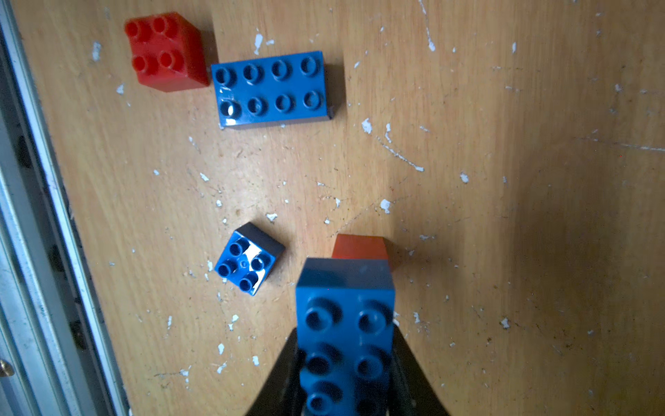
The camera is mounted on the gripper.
The Euclidean distance from the spot at (454, 182) to the blue oblong lego brick at pixel (345, 324) measures twelve centimetres.
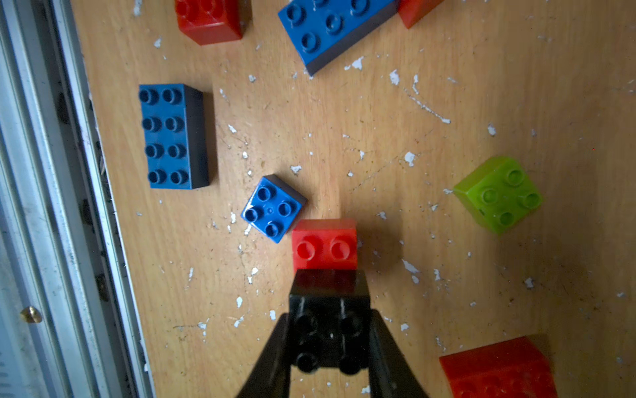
The Euclidean distance from the lime green square plastic brick at pixel (499, 194) to the small blue square plastic brick at pixel (272, 209) measures thirteen centimetres.
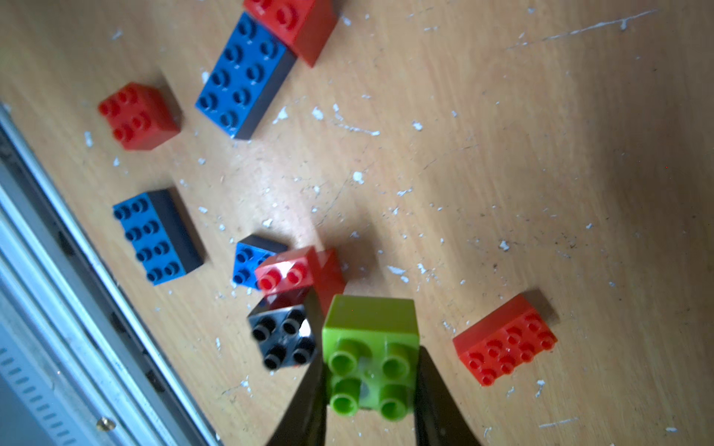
The Euclidean distance from the lime green brick at pixel (370, 347) to the table at pixel (541, 154) measures sixteen centimetres.
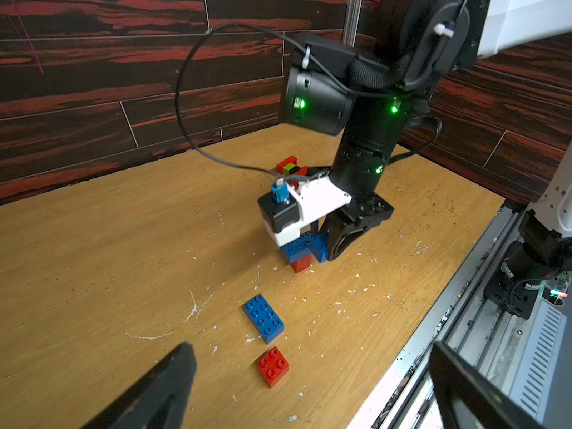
The Euclidean distance from the spot at (395, 260) to the held brick at pixel (319, 244) measures twenty-three centimetres.
